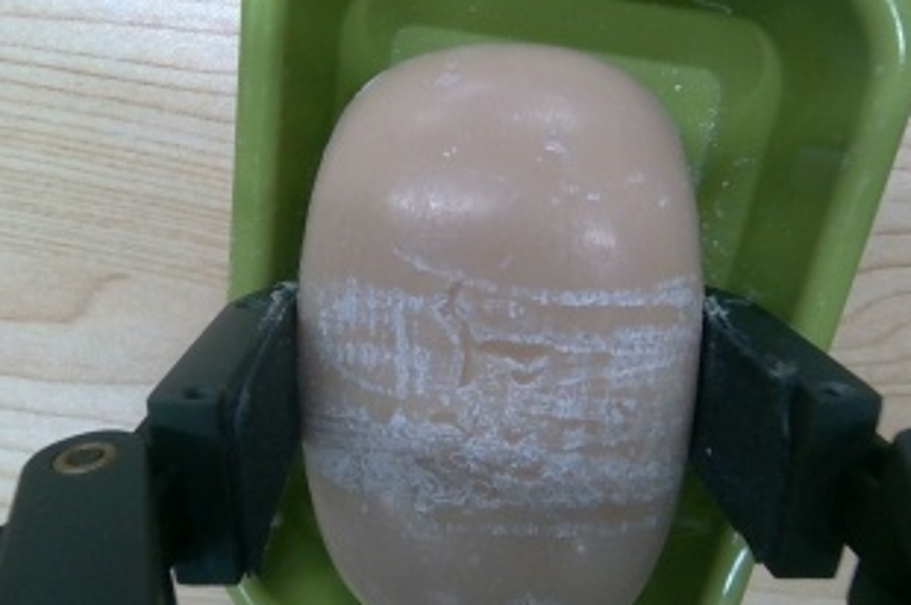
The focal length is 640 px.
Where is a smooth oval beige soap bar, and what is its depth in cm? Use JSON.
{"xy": [498, 277], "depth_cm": 7.3}
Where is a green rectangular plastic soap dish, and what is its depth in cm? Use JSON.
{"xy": [771, 42], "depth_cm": 10.1}
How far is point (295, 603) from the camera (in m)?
0.114
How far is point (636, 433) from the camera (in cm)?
7.9
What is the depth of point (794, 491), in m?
0.069
